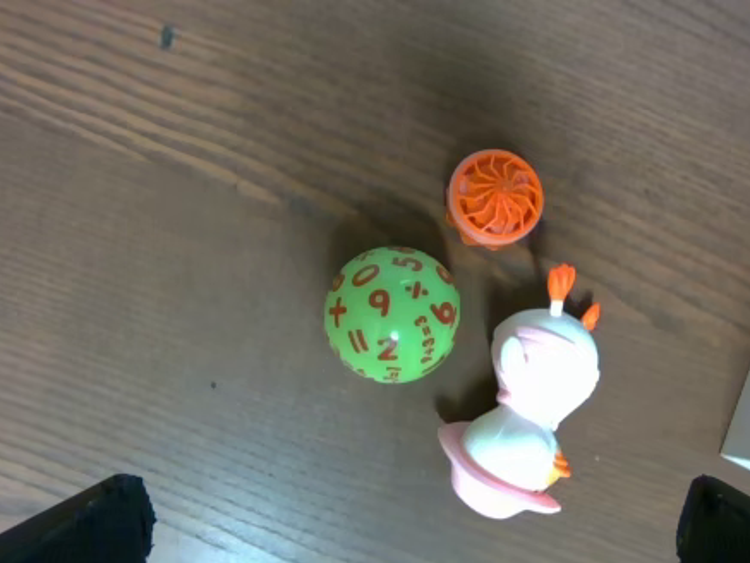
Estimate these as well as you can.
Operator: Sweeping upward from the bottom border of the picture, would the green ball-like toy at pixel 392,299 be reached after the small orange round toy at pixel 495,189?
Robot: no
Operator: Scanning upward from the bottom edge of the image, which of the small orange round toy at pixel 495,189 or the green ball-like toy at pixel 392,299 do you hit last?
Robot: the small orange round toy
